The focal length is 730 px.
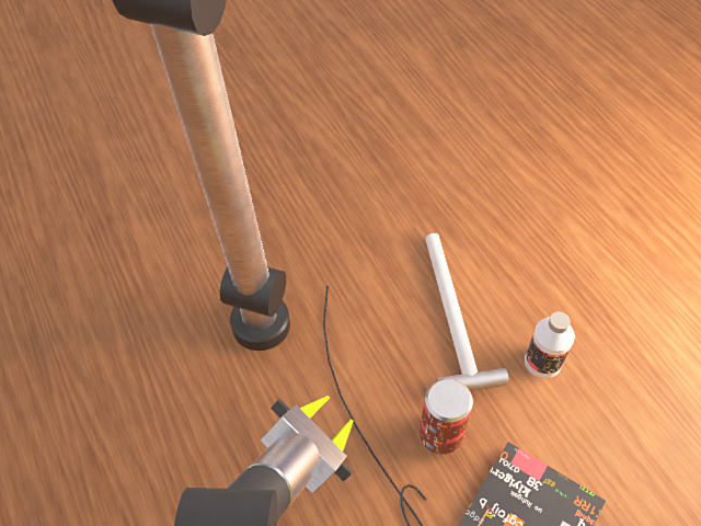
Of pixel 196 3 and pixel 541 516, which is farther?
pixel 541 516

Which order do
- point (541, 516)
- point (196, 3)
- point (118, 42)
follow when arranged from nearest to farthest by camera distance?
point (196, 3)
point (541, 516)
point (118, 42)

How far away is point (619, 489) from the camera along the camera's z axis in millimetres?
1047

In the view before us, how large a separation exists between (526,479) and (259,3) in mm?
1262

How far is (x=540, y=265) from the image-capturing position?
1288mm

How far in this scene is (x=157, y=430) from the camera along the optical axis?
43.78 inches

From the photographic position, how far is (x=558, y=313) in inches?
42.45

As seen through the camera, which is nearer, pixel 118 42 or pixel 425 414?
pixel 425 414

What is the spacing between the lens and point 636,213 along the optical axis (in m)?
1.36

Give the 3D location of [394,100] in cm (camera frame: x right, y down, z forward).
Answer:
(9.5, -34.5, 155.0)

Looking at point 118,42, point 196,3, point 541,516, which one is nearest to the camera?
point 196,3

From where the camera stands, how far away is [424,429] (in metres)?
1.05

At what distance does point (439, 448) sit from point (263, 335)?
327 mm

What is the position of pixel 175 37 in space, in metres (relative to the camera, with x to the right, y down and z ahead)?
(-0.163, -0.210, 0.690)

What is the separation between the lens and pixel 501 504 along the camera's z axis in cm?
101.9

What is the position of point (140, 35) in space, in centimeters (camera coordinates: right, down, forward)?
(-47.5, -51.5, 168.2)

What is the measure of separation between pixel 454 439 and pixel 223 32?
3.626 ft

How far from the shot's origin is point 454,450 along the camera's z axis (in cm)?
108.0

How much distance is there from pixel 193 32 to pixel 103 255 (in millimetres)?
727

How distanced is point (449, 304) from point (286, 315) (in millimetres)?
270

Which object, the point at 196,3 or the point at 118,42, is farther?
the point at 118,42

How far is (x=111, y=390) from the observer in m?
1.15

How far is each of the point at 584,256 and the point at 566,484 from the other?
43.6 centimetres
